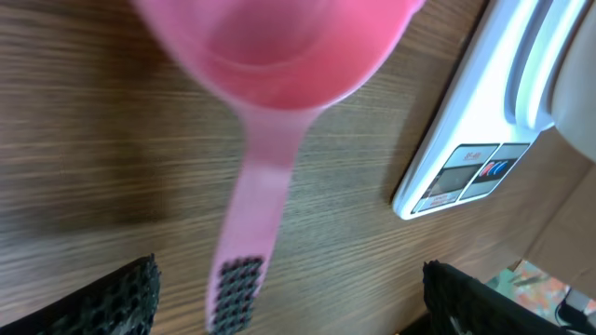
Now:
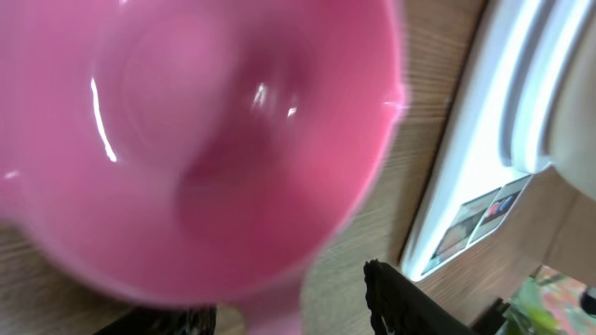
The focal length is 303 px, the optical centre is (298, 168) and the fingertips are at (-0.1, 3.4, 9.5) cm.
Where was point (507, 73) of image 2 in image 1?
[524, 17]
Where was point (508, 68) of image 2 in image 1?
[527, 11]
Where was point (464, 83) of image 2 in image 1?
[482, 22]
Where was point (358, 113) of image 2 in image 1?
out of view
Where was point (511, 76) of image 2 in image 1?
[530, 19]
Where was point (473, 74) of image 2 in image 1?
[493, 13]
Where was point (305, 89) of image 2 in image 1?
out of view
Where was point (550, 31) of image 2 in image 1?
out of view
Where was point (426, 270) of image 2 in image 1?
[416, 210]
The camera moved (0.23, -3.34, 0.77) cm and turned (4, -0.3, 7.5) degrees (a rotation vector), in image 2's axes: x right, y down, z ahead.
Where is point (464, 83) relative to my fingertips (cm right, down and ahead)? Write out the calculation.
In image 1: (482, 22)
Lens distortion: small
With the camera's turn undone = (482, 22) rotated by (-4, 0.3, -7.5) degrees = (459, 25)
Parallax in y = 25 - 83 = -58 px
Pixels from centre = 25 - 168 = -143 px
Depth = (focal length * move down - pixels from centre * move ahead) / parallax = (303 * (-3.34) - (-143) * 0.77) / (-58) = (-1012.02 - (-110.11)) / (-58) = -901.91 / (-58) = 15.6 cm
Right of the camera = (x - centre x) * depth / focal length = (464 - 298) * 15.6 / 303 = 8.5 cm
Down from the camera = (y - centre y) * depth / focal length = (83 - 168) * 15.6 / 303 = -4.4 cm
Offset = (right, down, depth) - fingertips = (8.5, -4.4, 15.6) - (-0.1, 3.4, 9.5) = (8.6, -7.8, 6.1) cm
Between the fingers? no
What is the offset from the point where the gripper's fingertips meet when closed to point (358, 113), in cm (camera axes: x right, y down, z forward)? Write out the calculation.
In image 1: out of view, so can't triangulate
Depth by eye: about 7.9 cm
Right of the camera = (x - centre x) * depth / focal length = (358 - 298) * 7.9 / 303 = 1.6 cm
Down from the camera = (y - centre y) * depth / focal length = (113 - 168) * 7.9 / 303 = -1.4 cm
Offset = (right, down, depth) - fingertips = (1.6, -1.4, 7.9) - (-0.1, 3.4, 9.5) = (1.7, -4.8, -1.6) cm
Between the fingers? no
